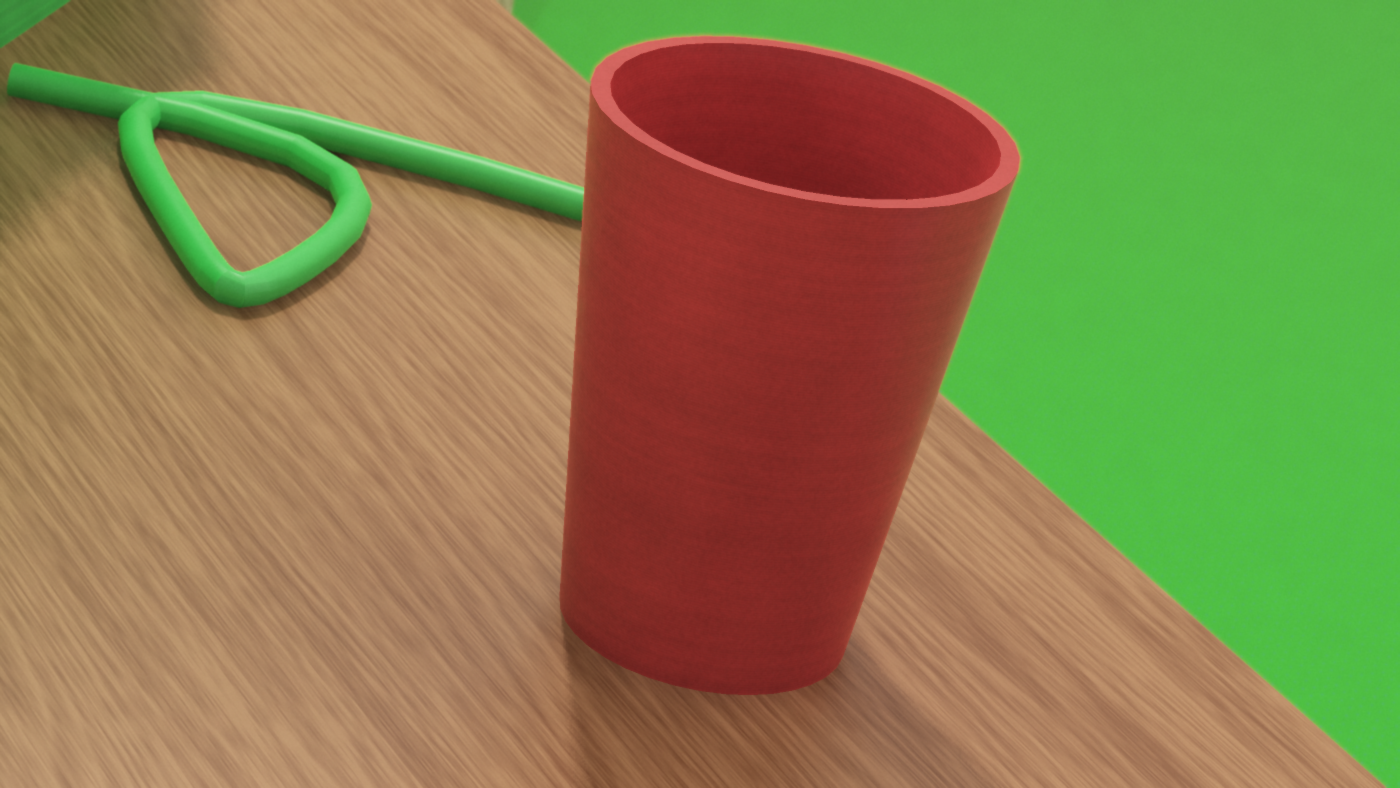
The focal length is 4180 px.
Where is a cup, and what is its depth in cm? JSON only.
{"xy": [759, 345], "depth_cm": 61.7}
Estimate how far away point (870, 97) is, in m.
0.66
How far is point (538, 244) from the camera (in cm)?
79.9
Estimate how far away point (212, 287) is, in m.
0.74
